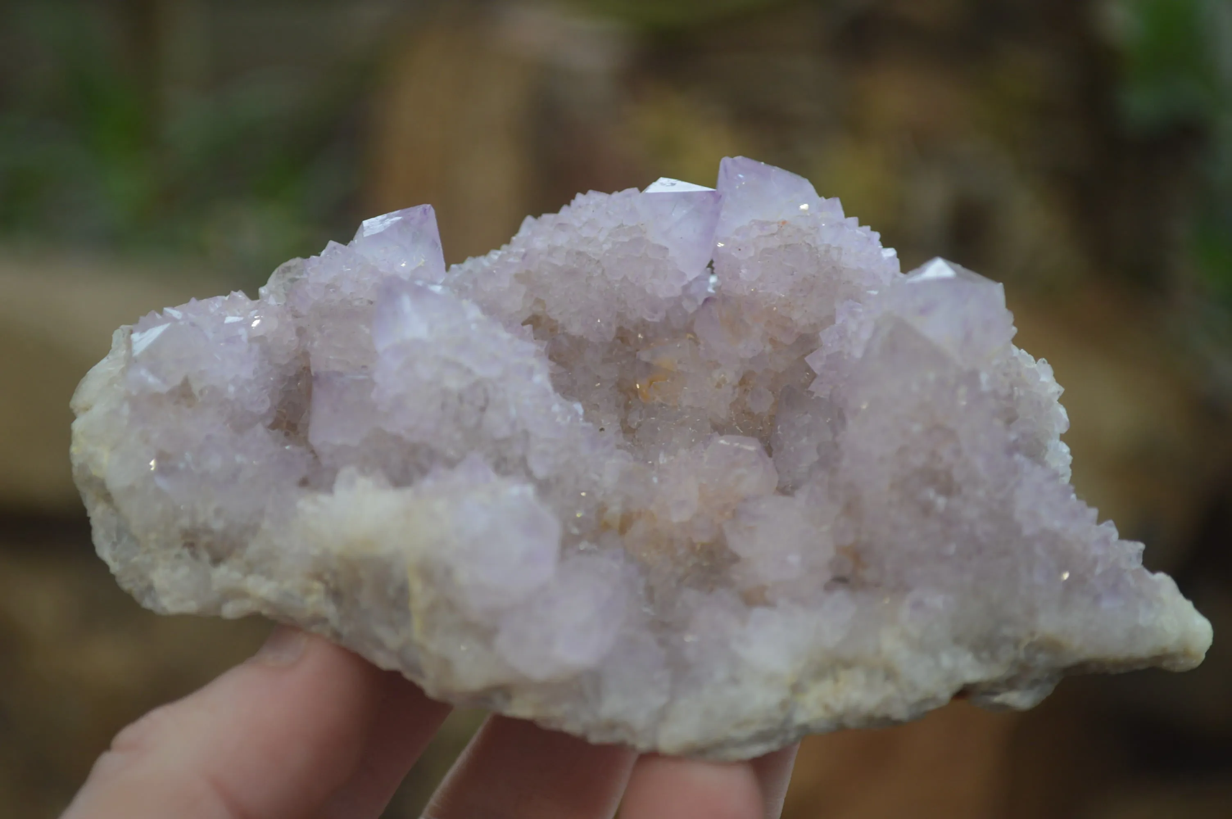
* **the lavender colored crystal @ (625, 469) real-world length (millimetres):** 112
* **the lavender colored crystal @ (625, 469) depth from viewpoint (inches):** 6.5
